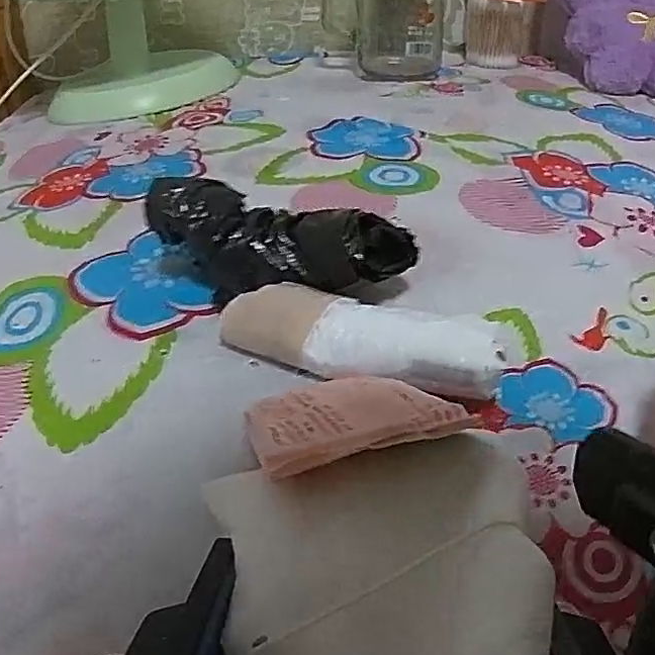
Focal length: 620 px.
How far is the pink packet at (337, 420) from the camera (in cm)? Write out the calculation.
Actual size: about 3.6 cm
Edges: (251, 443), (431, 396)
Size in pixels = sqrt((431 - 251)^2 + (443 - 396)^2) = 186 px
Distance = focal length * actual size / size in pixels = 620 * 3.6 / 186 = 12.0 cm
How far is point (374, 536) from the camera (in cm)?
10.4
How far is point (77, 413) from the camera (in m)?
0.195
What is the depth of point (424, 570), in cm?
9.6
